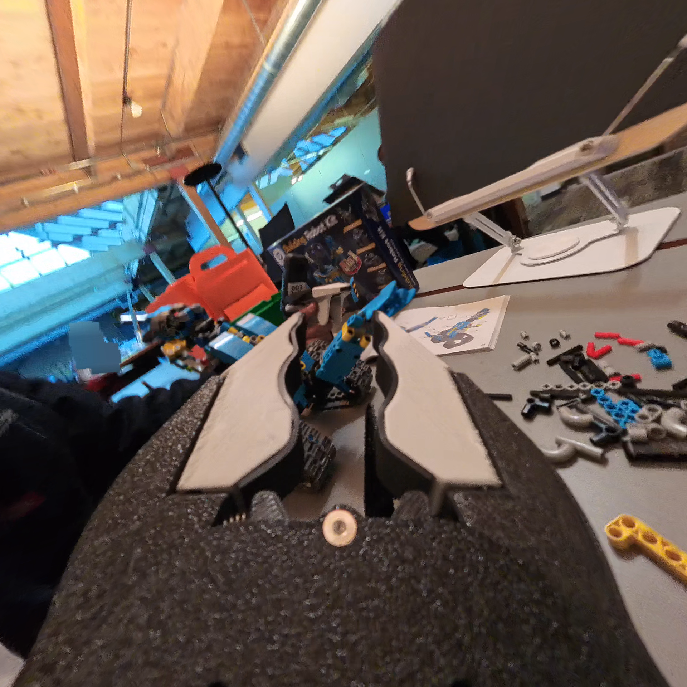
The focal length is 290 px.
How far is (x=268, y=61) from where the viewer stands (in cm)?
322.3

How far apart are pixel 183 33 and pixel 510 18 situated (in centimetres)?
469.2

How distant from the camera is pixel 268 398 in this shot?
0.08 metres

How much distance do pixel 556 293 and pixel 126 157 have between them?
637.0 cm

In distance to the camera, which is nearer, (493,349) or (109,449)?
(493,349)

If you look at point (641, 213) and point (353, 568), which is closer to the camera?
point (353, 568)

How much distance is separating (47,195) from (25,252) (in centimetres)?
145.1

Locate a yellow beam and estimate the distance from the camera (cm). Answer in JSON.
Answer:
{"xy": [647, 539], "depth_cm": 13.1}

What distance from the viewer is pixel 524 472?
0.211 ft

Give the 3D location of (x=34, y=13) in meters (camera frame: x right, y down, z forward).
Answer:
(-2.547, -2.721, 2.376)

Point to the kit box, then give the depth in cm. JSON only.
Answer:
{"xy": [345, 253], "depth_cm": 58.3}

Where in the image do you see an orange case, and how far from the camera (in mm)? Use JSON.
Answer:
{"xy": [223, 278], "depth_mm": 897}

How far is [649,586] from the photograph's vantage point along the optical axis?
4.80 inches

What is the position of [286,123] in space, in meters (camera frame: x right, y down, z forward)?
(-0.891, -3.405, 4.470)

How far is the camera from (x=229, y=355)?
274 millimetres

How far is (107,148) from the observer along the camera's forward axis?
4.34 m

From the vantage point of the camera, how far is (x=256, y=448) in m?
0.07

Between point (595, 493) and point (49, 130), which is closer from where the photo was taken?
point (595, 493)

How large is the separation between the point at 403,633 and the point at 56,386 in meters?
0.57

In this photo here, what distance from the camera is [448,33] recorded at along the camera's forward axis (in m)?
0.36
